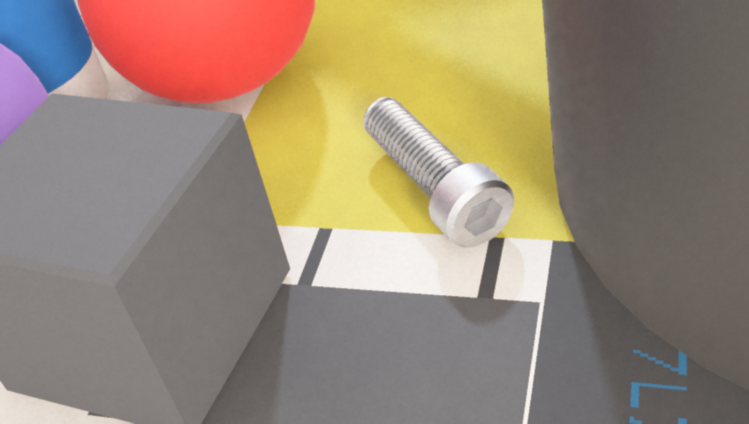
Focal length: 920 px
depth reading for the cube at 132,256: 6.4 in
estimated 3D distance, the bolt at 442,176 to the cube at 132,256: 3.2 in
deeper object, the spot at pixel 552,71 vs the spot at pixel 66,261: The spot at pixel 552,71
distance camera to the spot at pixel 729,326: 6.7 in
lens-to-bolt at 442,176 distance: 8.6 in
